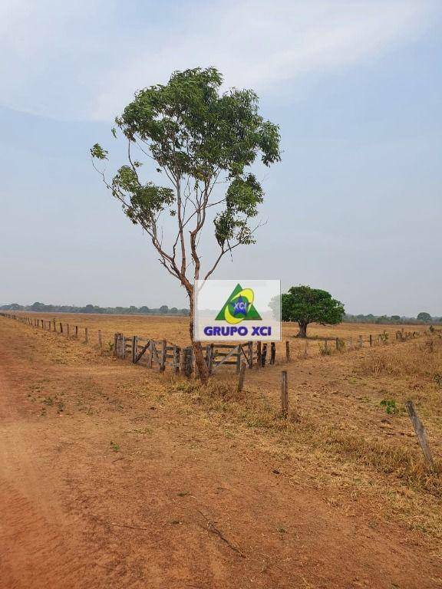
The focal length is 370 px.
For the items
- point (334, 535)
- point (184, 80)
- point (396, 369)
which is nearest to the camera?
point (334, 535)

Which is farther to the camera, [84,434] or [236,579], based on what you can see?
[84,434]

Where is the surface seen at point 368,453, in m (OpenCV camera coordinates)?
(3.37, 3.64, 8.48)

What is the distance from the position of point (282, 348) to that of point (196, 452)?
27.2 metres

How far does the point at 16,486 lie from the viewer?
253 inches

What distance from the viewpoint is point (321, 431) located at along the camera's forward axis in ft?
32.8

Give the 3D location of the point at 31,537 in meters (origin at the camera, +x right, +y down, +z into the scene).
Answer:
(-2.54, 3.25, 4.96)

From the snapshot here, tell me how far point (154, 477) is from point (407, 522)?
4353mm

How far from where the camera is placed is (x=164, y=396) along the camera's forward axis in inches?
549

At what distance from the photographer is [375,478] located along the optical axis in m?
7.35

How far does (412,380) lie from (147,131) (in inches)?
653

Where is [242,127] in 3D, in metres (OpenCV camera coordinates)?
(0.97, -7.44, 16.53)

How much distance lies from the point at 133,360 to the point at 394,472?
637 inches

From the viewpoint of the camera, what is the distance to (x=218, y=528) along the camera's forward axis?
17.7ft

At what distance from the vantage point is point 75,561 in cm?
450

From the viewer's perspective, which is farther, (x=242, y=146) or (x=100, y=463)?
(x=242, y=146)

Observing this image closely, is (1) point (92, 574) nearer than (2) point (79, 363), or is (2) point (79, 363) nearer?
(1) point (92, 574)

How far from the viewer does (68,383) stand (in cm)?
1550

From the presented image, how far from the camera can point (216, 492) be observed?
652cm

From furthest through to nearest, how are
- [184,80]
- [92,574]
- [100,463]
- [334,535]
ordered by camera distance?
[184,80]
[100,463]
[334,535]
[92,574]

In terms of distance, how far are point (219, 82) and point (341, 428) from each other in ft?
46.9

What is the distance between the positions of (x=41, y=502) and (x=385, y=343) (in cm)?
3553

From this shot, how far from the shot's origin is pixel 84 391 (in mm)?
14164
